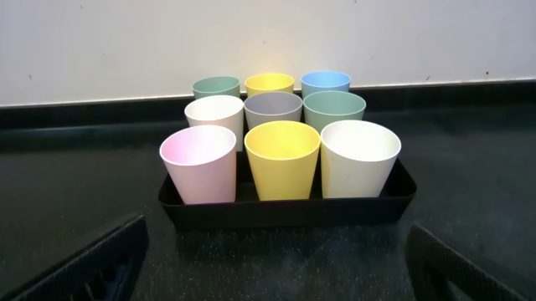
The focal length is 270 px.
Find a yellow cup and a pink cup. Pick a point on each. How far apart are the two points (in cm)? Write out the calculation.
Yellow cup: at (281, 142), depth ≈ 30.6 cm
Pink cup: at (198, 153), depth ≈ 29.1 cm
Offset in the image plane ≈ 9.1 cm
Depth offset = 30.6 − 29.1 = 1.5 cm
Distance = √(offset in the image plane² + depth offset²) = √(9.1² + 1.5²) = 9.2 cm
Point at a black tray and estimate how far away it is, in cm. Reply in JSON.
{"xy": [246, 213], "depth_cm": 27.0}
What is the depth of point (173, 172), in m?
0.25
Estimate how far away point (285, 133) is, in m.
0.30
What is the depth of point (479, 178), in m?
0.33
